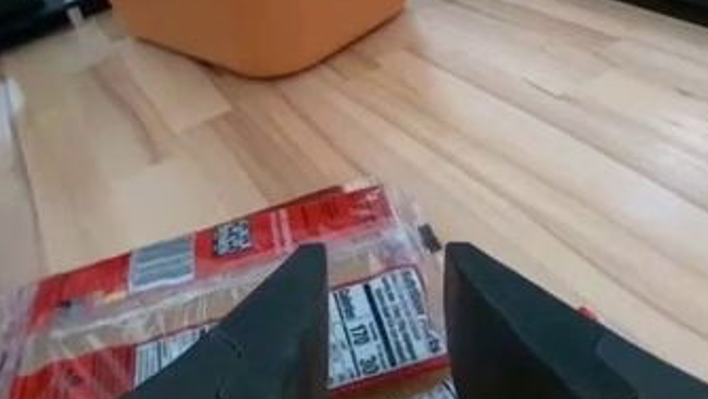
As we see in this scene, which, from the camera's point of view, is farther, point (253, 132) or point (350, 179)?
point (253, 132)

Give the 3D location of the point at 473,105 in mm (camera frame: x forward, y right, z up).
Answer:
(393, 68, 54)

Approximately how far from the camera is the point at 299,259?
0.10m

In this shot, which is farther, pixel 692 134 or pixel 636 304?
pixel 692 134

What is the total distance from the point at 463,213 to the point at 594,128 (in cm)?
8.9

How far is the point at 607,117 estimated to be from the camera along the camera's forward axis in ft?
1.17

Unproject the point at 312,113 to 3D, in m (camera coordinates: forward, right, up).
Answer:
(0.421, -0.026, 0.053)

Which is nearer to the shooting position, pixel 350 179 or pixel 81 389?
pixel 81 389

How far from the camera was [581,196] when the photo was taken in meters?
0.32

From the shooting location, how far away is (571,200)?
0.31 meters

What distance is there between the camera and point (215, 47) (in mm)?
469

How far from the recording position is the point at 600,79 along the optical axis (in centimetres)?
38.8

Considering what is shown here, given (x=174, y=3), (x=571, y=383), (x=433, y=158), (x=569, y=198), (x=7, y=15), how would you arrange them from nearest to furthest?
(x=571, y=383) → (x=569, y=198) → (x=433, y=158) → (x=174, y=3) → (x=7, y=15)

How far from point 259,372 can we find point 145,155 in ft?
1.24

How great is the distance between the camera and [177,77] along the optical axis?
0.50m

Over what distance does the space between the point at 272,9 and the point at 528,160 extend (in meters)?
0.20

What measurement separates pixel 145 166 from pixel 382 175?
15.3cm

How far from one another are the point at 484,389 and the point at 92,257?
300 millimetres

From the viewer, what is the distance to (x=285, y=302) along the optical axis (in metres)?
0.08

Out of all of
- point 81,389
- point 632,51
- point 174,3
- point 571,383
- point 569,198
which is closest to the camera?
point 571,383

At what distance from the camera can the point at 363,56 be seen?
0.47 m

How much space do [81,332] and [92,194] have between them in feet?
0.50

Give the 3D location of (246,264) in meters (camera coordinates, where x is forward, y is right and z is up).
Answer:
(0.279, -0.044, -0.026)
